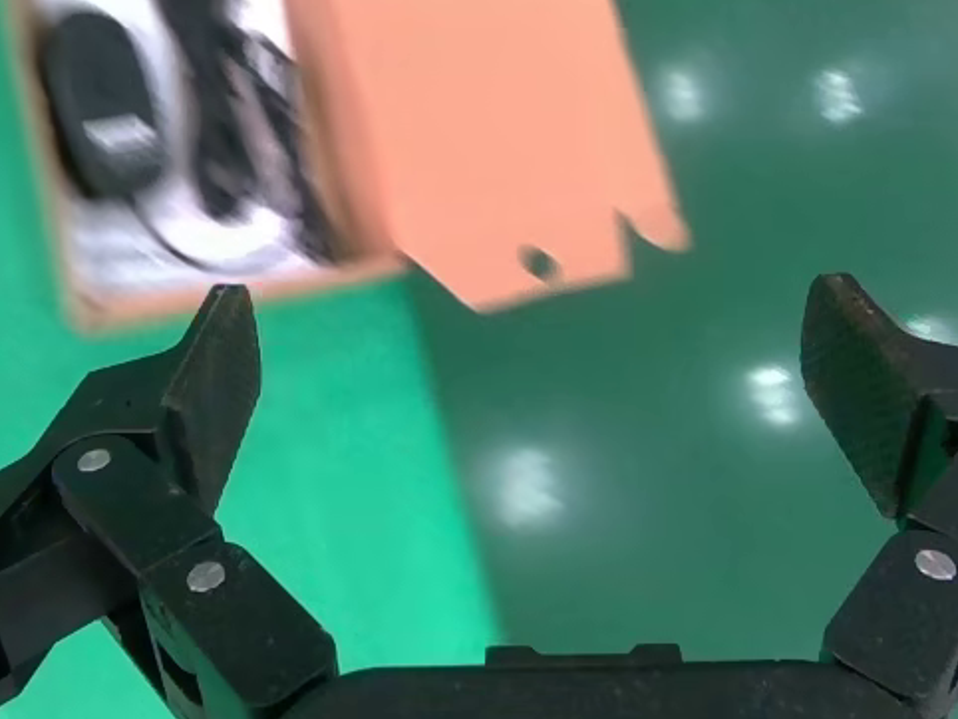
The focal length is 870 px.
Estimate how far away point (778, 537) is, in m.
0.718
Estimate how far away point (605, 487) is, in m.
0.624
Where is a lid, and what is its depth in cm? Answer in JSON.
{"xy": [495, 86], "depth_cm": 57.6}
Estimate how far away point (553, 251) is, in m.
0.572
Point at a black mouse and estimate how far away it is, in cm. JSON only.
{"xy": [108, 136], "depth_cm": 47.2}
